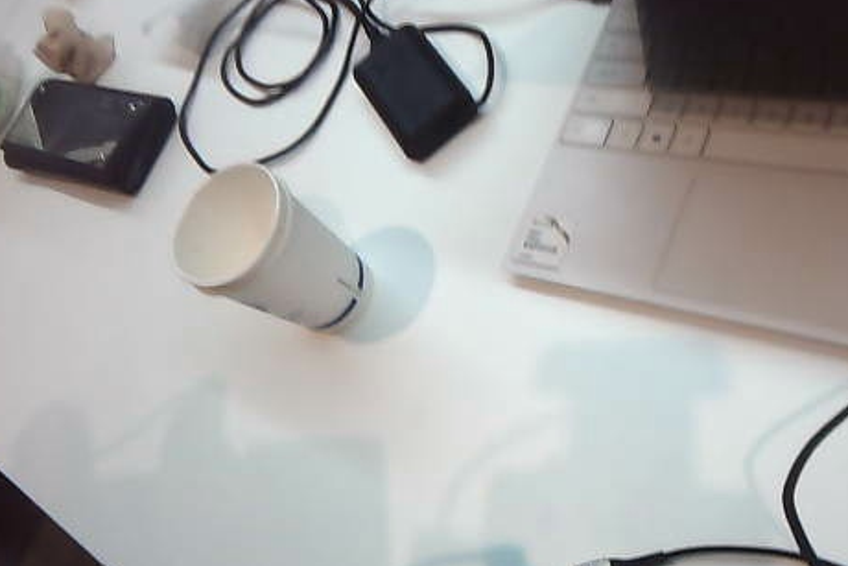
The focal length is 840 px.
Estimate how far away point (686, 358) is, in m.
0.404
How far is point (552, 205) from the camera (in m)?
0.465
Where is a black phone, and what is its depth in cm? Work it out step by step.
Position in the image: (96, 135)
Edge pixels: (77, 180), (98, 86)
Size in the image = sqrt((98 - 77)**2 + (180 - 86)**2) = 96 px
Real size ~ 8.1 cm
Distance from the camera = focal length * real size / size in the image = 840 * 8.1 / 96 = 70.9 cm
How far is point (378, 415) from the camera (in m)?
0.472
